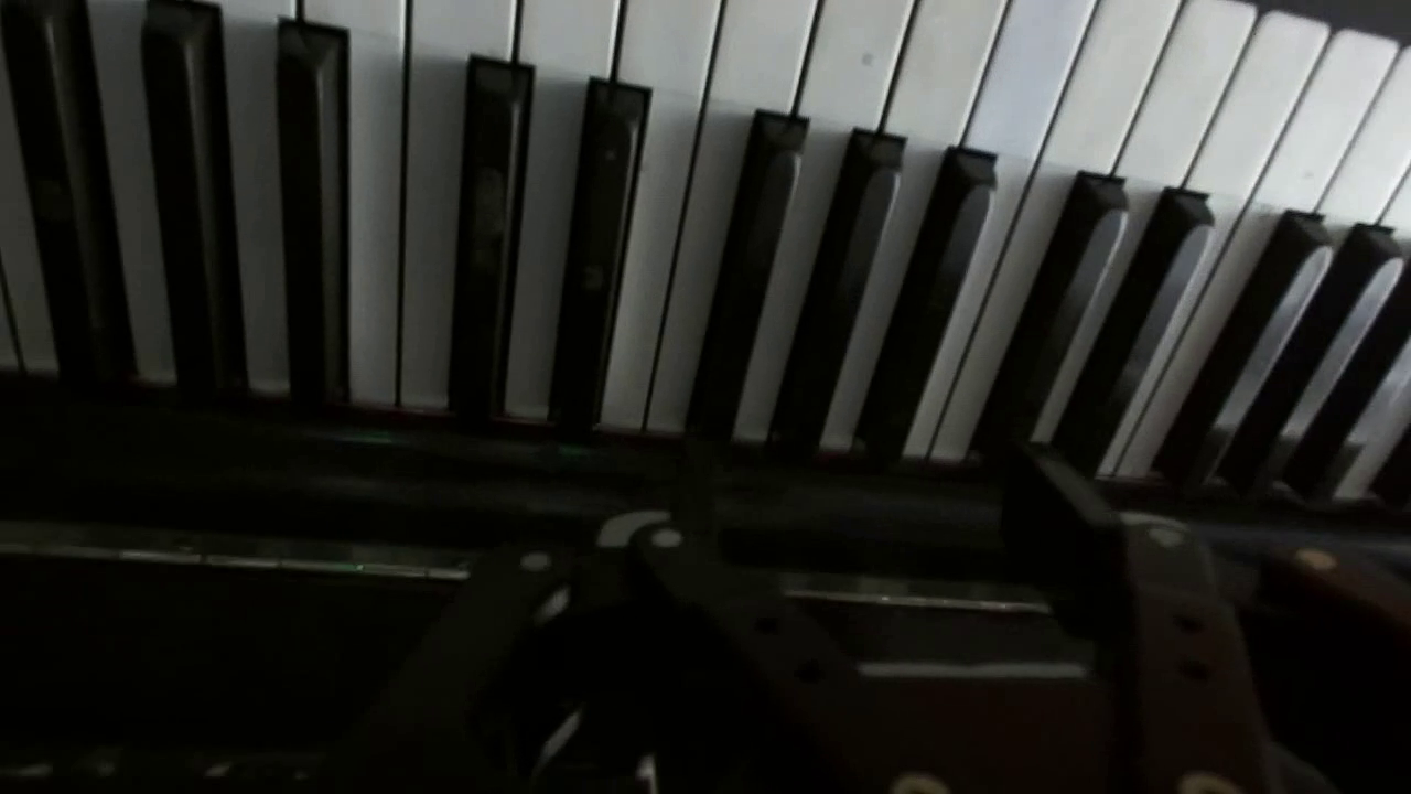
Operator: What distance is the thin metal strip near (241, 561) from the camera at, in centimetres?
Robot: ~19.1 cm
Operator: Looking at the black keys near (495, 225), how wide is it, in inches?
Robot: ~0.5 in
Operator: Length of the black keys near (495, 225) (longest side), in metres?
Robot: ~0.094 m
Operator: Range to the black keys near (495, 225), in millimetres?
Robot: ~199 mm
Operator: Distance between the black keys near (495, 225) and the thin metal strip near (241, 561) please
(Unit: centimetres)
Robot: ~10.0 cm
